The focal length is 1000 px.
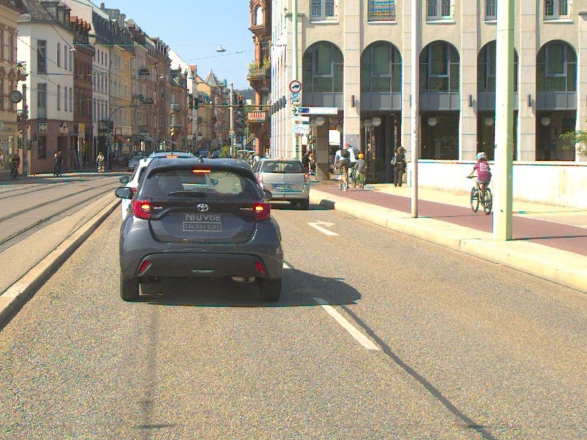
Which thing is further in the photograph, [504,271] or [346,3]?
[346,3]

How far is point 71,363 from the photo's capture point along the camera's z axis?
24.2 feet

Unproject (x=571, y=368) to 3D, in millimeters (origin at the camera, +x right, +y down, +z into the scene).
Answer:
(2023, 1033, 7693)

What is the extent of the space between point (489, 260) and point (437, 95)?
35.5 meters

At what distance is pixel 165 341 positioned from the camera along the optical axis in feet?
27.5

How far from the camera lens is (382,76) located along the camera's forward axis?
50.0m

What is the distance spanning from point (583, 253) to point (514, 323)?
5188 mm

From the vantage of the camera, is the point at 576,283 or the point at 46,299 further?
the point at 576,283

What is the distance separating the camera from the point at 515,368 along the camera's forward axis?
7.64 m

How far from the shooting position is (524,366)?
25.4 feet

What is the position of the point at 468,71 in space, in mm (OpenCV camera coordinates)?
(8547, -6949, 49954)

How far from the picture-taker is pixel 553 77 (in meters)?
50.8

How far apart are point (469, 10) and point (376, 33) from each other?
466cm

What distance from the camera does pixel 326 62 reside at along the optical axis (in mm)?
49969

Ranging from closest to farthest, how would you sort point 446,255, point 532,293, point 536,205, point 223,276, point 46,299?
point 46,299 < point 223,276 < point 532,293 < point 446,255 < point 536,205

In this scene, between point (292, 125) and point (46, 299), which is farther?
point (292, 125)

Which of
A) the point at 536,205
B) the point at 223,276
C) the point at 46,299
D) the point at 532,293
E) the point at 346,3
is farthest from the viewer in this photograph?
the point at 346,3

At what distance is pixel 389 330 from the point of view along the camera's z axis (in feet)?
30.1

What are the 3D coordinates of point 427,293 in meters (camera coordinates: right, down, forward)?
(1.51, 0.79, 11.63)

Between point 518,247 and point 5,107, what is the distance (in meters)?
63.8

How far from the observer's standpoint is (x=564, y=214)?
73.9 feet

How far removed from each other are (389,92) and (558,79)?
27.3 ft

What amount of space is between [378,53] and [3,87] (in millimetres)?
34703
